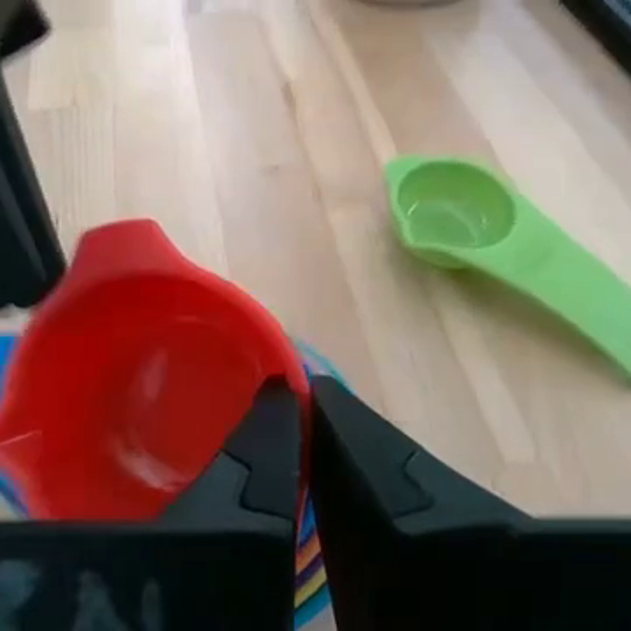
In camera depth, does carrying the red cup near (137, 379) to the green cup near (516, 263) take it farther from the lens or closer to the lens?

farther

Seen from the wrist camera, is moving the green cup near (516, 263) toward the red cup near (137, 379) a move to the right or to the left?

left

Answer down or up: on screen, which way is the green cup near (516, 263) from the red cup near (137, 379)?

up

